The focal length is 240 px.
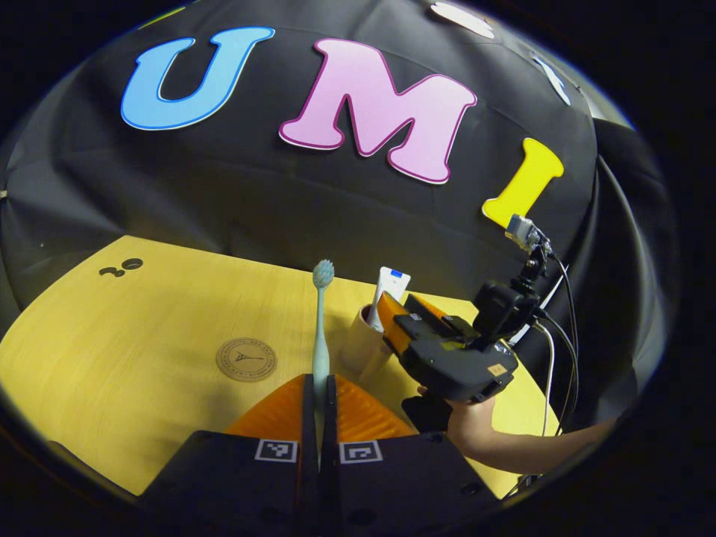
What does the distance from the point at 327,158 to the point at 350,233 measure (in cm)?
19.9

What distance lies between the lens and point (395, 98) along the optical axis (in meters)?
0.359

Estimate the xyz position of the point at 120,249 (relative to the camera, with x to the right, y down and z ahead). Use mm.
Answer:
(-588, -61, 374)

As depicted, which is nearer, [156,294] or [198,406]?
[198,406]

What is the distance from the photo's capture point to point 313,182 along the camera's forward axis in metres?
0.453

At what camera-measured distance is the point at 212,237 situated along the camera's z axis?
49.6 centimetres

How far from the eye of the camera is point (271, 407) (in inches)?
3.65

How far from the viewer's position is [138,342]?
225 millimetres

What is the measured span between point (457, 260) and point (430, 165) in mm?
309

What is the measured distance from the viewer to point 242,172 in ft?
1.328

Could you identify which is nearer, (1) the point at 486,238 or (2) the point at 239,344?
(2) the point at 239,344

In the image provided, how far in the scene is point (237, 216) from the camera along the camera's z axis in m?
0.473

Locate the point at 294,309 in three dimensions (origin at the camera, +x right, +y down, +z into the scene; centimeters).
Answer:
(-12.0, 9.1, 44.1)

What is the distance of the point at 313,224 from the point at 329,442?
497mm

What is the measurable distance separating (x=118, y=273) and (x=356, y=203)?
22.10 inches

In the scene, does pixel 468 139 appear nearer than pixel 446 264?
Yes

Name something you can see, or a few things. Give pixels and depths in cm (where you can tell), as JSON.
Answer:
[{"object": "round coaster", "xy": [246, 359], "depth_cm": 29.7}, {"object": "toothbrush", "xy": [321, 328]}, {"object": "tabletop", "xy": [144, 336], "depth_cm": 24.0}, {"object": "cup", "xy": [362, 339], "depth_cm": 33.0}]

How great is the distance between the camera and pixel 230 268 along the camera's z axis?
1.627 feet
